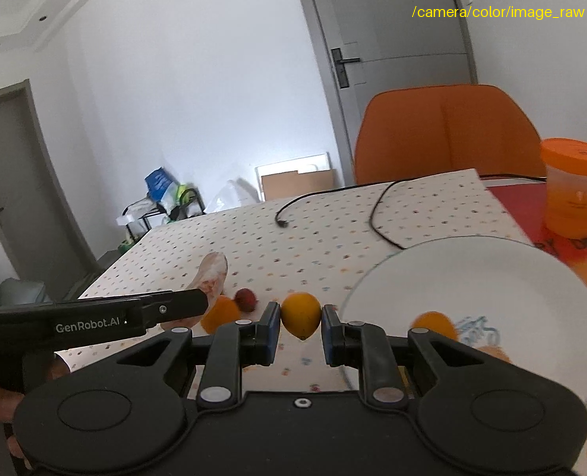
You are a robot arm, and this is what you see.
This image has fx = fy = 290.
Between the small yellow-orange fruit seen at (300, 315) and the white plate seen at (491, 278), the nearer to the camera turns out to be the small yellow-orange fruit.
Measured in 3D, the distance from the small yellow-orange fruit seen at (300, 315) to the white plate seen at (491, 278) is 190 millimeters.
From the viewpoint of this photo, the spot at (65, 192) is 2142 millimeters away.
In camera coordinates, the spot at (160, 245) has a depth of 524 millimeters.
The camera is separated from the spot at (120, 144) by 1869 millimeters.
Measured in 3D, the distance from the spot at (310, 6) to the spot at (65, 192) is 2553 millimeters.
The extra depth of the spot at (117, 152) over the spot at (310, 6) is 709 millimeters.
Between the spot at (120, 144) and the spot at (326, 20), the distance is 1660 millimeters.
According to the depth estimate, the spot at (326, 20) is 1232 millimeters from the camera.
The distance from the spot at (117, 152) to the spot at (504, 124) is 2339 millimeters.
